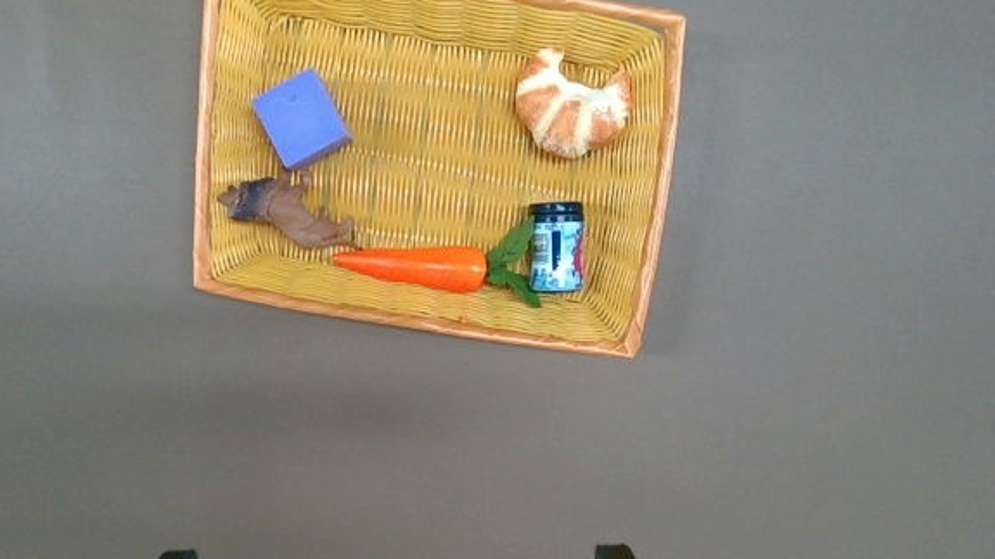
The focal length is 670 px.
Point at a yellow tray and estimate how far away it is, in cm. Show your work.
Pixel: (419, 57)
Edges: (199, 122), (669, 185)
Size in pixels = √((669 - 199)² + (185 - 122)²) = 474 px
Physical size ≈ 39.7 cm
Depth = focal length × physical size / size in pixels = 670 × 39.7 / 474 = 56.1 cm
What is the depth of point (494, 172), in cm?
62.4
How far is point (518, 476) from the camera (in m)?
0.666
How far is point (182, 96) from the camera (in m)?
0.626
